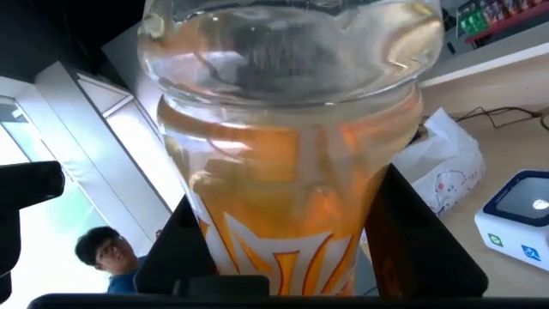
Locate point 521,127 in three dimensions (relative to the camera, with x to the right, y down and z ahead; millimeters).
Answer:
(541, -63, 625)

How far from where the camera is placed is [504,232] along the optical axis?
0.356 m

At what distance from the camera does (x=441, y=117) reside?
57.6cm

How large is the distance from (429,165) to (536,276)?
0.338 m

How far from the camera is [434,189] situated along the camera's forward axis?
508 mm

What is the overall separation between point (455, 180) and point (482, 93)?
45.5 cm

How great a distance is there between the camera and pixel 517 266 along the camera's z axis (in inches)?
13.98

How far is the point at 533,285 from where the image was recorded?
1.067 ft

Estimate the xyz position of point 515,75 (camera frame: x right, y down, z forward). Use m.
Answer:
(0.571, -0.191, 0.676)

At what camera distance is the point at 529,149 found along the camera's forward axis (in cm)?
54.0

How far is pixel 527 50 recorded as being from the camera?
0.508 meters

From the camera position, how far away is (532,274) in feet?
1.104
